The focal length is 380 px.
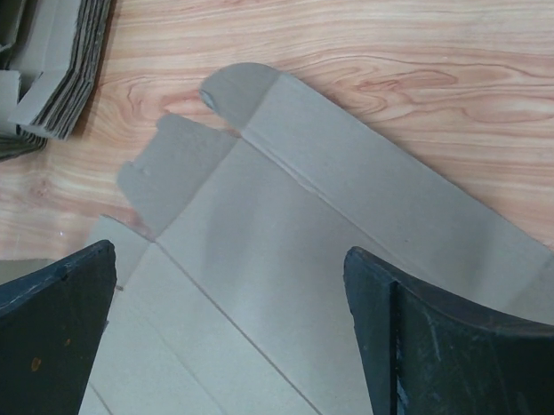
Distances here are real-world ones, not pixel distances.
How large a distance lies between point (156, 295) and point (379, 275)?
21.0 centimetres

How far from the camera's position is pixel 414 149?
0.222 m

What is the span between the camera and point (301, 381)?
229 millimetres

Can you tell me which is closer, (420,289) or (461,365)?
(461,365)

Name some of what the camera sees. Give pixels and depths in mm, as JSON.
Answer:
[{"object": "paper box", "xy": [299, 251], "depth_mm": 239}]

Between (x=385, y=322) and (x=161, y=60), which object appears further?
(x=161, y=60)

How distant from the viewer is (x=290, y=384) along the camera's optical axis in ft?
0.760

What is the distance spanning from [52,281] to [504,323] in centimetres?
10.4

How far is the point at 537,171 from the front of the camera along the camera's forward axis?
0.198 m

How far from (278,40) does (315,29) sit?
2.6 centimetres

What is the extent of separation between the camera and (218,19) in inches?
11.25

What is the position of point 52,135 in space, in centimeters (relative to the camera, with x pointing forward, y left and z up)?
(31.4, 19.5, 6.3)

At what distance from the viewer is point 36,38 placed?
34.8cm

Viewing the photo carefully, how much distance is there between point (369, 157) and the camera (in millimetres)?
228

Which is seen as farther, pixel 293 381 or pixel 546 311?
pixel 293 381

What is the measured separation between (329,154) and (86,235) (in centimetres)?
22.4

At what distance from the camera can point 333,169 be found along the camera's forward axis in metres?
0.235

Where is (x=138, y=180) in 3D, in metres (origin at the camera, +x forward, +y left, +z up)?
(0.301, 0.113, 0.022)
